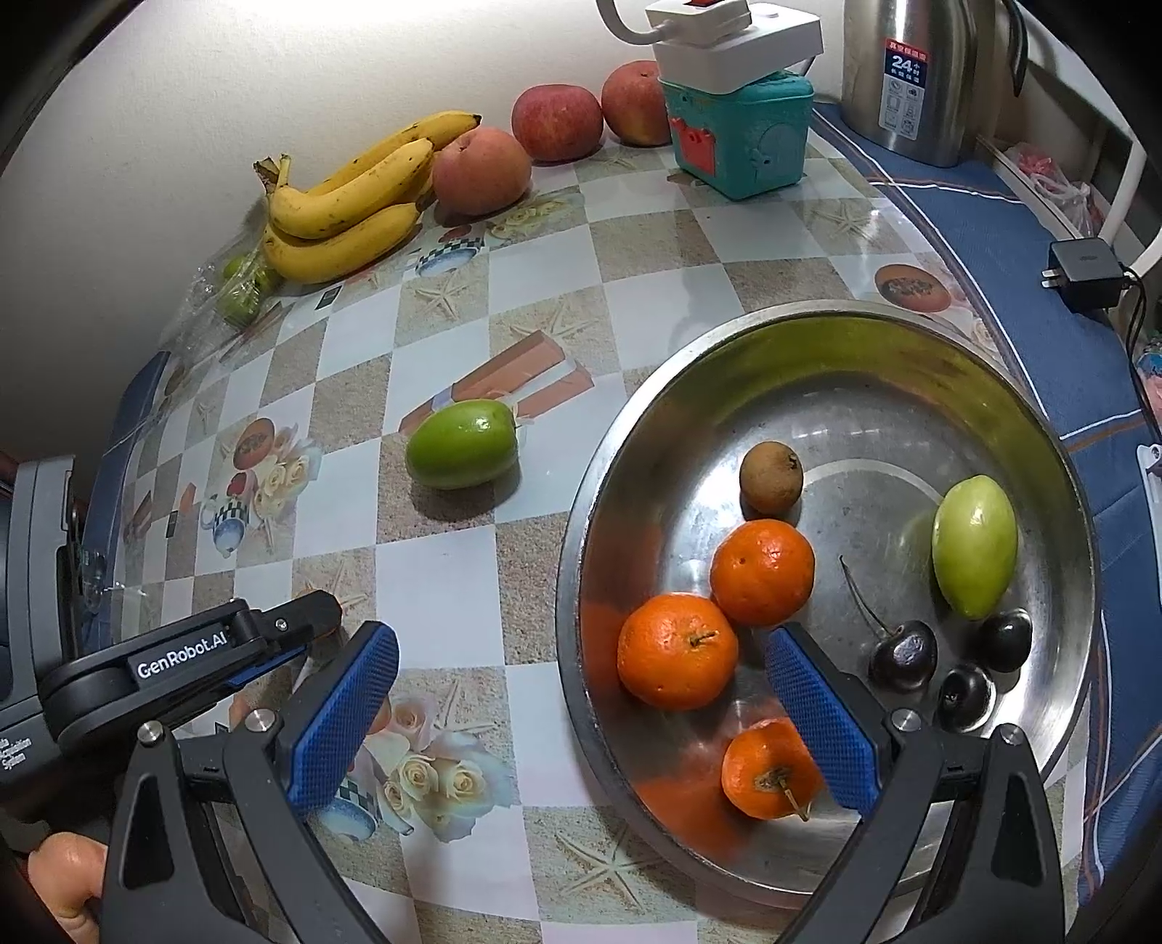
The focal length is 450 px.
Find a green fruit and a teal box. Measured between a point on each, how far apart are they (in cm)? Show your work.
Green fruit: pixel (465, 444), depth ≈ 17.3 cm
Teal box: pixel (744, 142), depth ≈ 18.3 cm
Offset in the image plane ≈ 23.3 cm
Depth offset = 18.3 - 17.3 = 1.0 cm
Straight-line distance = √(offset in the image plane² + depth offset²) = √(23.3² + 1.0²) = 23.3 cm
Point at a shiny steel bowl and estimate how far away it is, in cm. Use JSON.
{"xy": [890, 411], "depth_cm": 16.2}
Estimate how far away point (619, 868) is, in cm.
13.2
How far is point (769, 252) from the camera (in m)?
0.206
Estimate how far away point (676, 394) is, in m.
0.161
